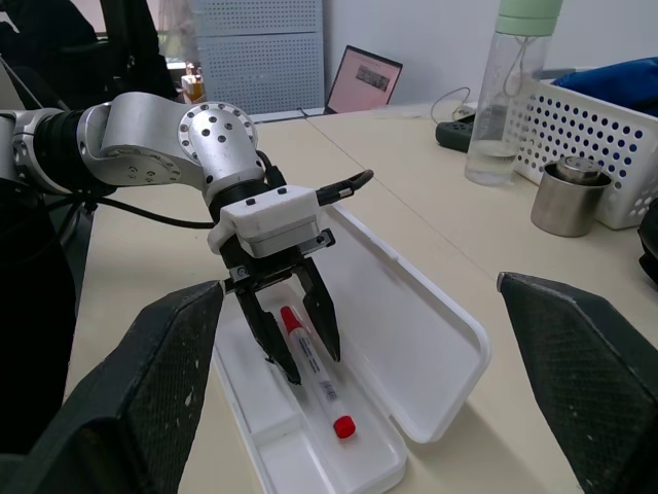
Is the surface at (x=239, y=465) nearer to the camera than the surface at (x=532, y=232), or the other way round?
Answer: surface at (x=239, y=465)
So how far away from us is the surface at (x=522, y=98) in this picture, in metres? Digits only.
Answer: 0.520
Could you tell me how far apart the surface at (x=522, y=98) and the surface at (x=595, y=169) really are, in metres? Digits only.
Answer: 0.136
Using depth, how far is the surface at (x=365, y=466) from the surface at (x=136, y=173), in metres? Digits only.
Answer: 0.251
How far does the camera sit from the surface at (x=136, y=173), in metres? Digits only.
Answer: 0.291
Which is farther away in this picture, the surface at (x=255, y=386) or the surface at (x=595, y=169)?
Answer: surface at (x=595, y=169)
